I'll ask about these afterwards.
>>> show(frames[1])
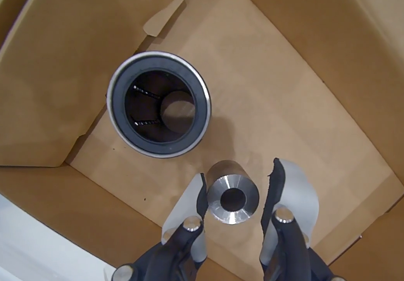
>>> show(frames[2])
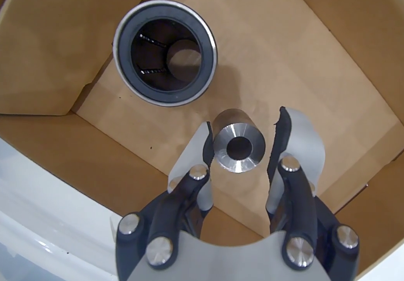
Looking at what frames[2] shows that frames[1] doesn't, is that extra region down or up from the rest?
down
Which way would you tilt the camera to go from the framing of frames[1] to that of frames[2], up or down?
down
